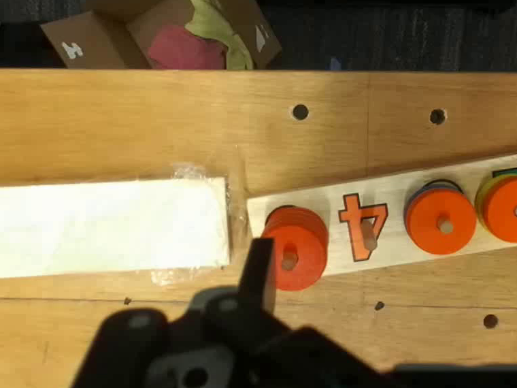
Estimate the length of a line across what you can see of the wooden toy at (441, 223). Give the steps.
Actual span ≈ 5.0 cm
Endpoints: (432, 167), (447, 255)
Span in pixels = sqrt((447 - 432)^2 + (255 - 167)^2) = 89 px
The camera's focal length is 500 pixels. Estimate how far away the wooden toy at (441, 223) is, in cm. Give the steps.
Depth = focal length * actual span / span in pixels = 500 * 5.0 / 89 = 28.1 cm
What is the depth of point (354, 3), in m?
1.16
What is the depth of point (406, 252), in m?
0.29
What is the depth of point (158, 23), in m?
1.17
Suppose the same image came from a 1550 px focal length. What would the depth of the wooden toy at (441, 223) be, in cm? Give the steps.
Depth = focal length * actual span / span in pixels = 1550 * 5.0 / 89 = 87.1 cm
